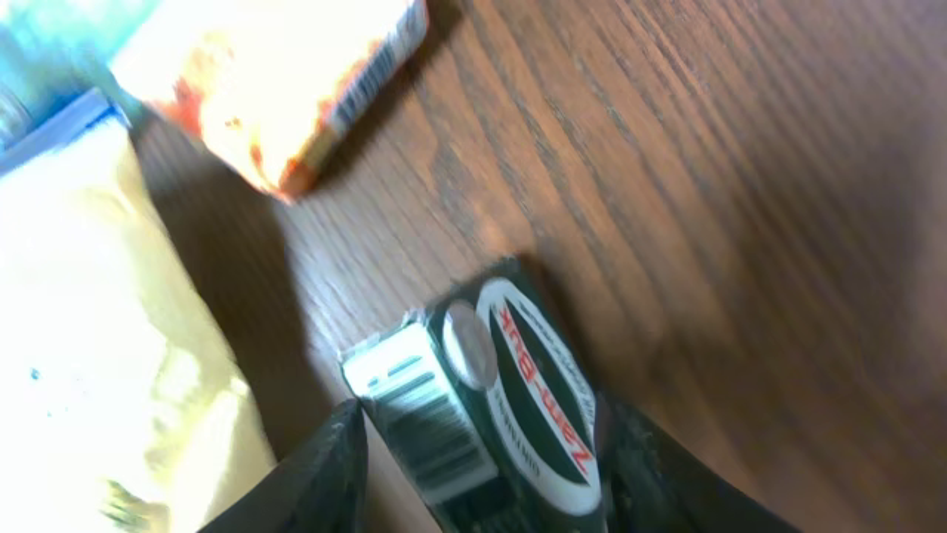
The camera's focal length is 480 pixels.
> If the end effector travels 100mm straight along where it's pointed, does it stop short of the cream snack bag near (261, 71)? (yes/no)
no
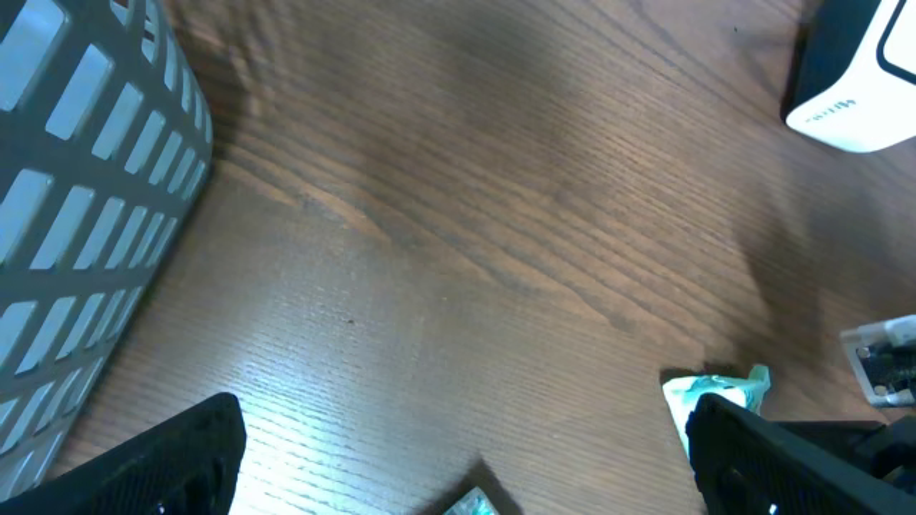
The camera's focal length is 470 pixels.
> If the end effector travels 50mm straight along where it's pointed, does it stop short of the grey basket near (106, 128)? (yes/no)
yes
